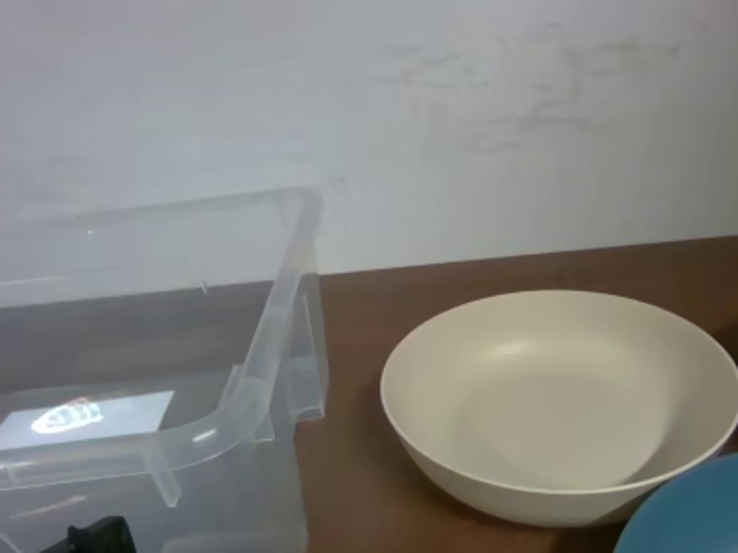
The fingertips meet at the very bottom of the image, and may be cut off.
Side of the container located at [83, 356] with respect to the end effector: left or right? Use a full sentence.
For alignment with the container located at [83, 356], the direction of travel is left.
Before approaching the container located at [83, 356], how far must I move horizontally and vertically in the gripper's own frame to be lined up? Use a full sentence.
To line the gripper up with the container located at [83, 356] in its own frame, it should move 26.4 centimeters left and 13.8 centimeters down.
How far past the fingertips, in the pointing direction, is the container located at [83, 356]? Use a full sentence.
The approach-axis offset between the TCP and the container located at [83, 356] is 33.3 centimeters.
